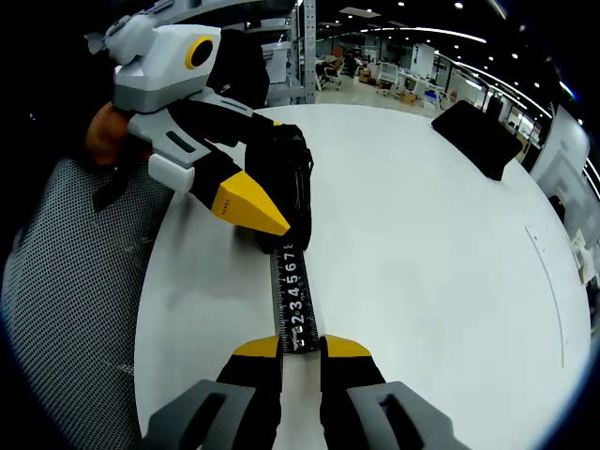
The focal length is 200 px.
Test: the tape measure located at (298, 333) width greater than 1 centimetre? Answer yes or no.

yes

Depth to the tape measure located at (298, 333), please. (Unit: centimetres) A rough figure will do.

11 centimetres from the camera.

